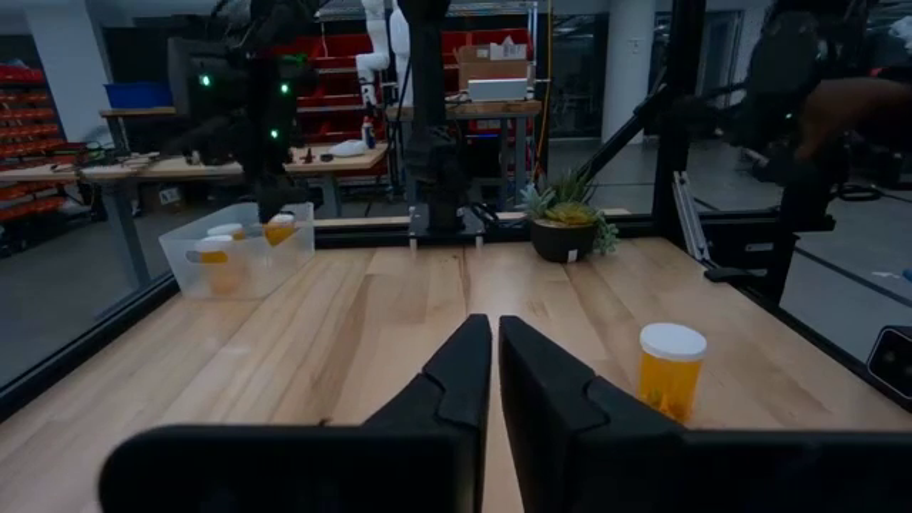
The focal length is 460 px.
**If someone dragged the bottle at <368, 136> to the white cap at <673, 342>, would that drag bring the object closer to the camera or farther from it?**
closer

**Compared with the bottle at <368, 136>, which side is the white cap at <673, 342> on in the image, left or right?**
right

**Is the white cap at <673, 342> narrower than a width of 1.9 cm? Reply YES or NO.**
NO

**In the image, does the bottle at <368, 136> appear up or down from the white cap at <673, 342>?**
up

